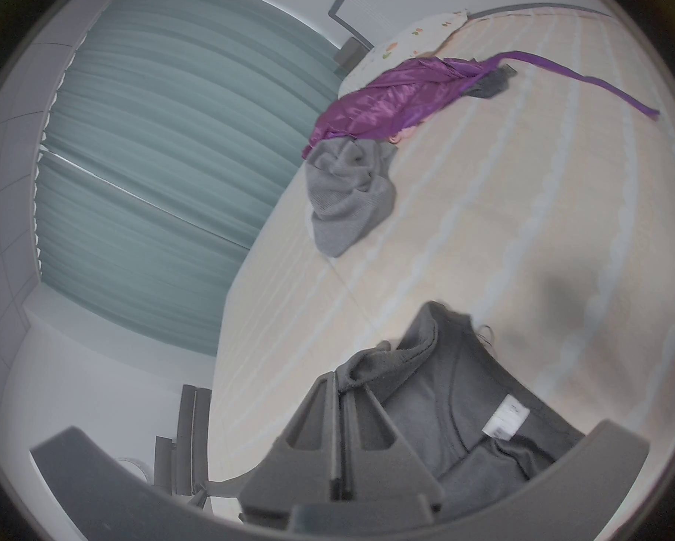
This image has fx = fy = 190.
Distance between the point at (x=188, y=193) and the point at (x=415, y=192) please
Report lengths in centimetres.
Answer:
about 155.4 centimetres
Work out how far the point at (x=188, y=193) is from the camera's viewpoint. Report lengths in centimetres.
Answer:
about 112.3 centimetres
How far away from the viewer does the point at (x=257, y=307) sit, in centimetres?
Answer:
about 57.9 centimetres
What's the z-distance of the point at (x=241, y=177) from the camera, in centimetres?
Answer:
about 120.8 centimetres
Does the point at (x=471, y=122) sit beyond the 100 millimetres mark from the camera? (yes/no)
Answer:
yes
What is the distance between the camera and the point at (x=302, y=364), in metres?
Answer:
about 0.284 metres
